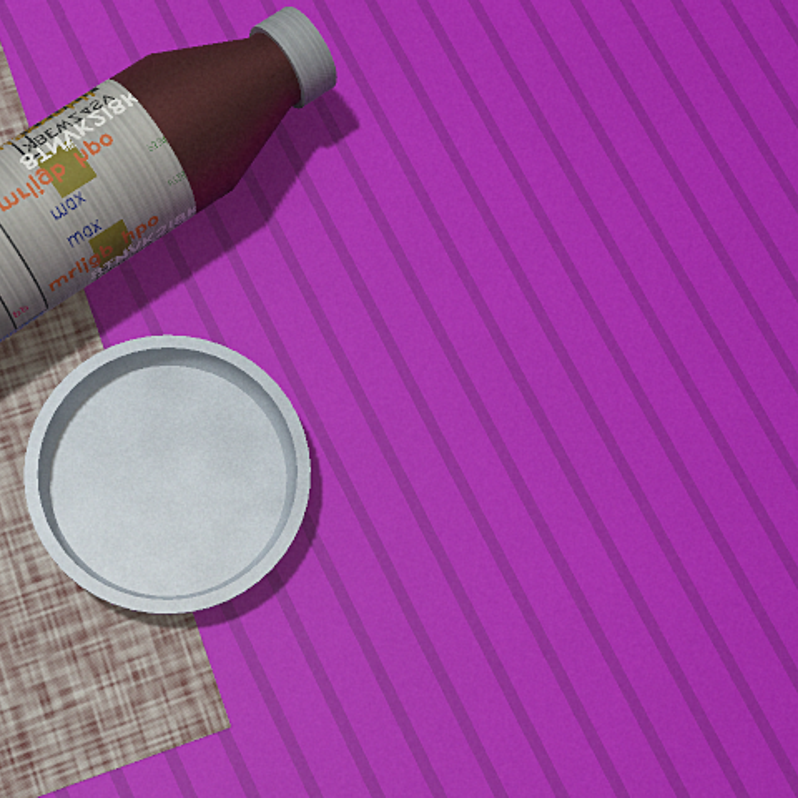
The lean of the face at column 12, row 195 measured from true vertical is 88°.
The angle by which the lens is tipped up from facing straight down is 18°.
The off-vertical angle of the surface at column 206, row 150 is 45°.
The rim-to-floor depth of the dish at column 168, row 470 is 1.1 cm.
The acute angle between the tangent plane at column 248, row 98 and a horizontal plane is 38°.
